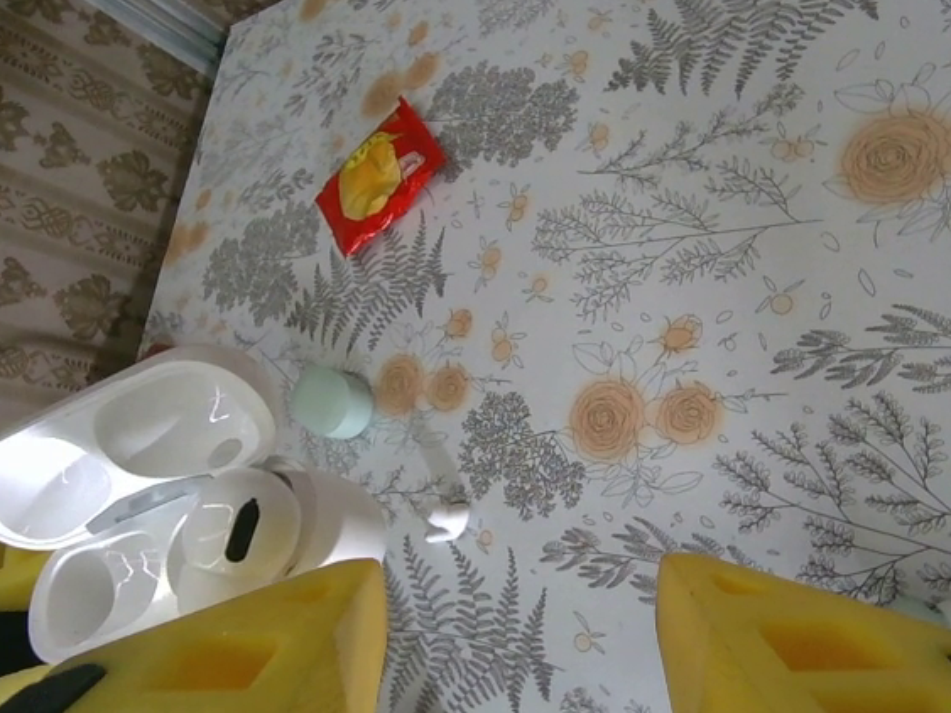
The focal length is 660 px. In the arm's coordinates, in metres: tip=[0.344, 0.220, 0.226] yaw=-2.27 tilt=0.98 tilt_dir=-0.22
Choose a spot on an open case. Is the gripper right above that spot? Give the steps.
Open case: pixel (156, 531)
Going straight down, the gripper lands at: (829, 594)
Offset right in the image ≈ -0.055 m
Offset up in the image ≈ 0.010 m
Image right, in the arm's axes = (cos(yaw), sin(yaw)) = (cos(-2.27), sin(-2.27)) = (-0.644, -0.765)
Image up, in the arm's axes = (-sin(yaw), cos(yaw)) = (0.765, -0.644)
Move = offset right × image right + offset up × image up = -0.055 × (-0.644, -0.765) + 0.010 × (0.765, -0.644) = (0.043, 0.036) m
New position = tip + move = (0.344, 0.220) + (0.043, 0.036) = (0.387, 0.256) m
Length of the move = √(0.043² + 0.036²) = 0.056 m
Lined up (within 0.02 m)? 0.056 ≥ 0.02, so no
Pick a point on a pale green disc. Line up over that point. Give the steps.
Pale green disc: pixel (331, 404)
Going straight down, the gripper lands at: (829, 594)
Offset right in the image ≈ -0.260 m
Offset up in the image ≈ 0.116 m
Image right, in the arm's axes = (cos(yaw), sin(yaw)) = (cos(-2.27), sin(-2.27)) = (-0.644, -0.765)
Image up, in the arm's axes = (-sin(yaw), cos(yaw)) = (0.765, -0.644)
Move = offset right × image right + offset up × image up = -0.260 × (-0.644, -0.765) + 0.116 × (0.765, -0.644) = (0.256, 0.124) m
New position = tip + move = (0.344, 0.220) + (0.256, 0.124) = (0.600, 0.344) m
Length of the move = √(0.256² + 0.124²) = 0.284 m
Lined up before moving (within 0.02 m)? 0.284 ≥ 0.02, so no
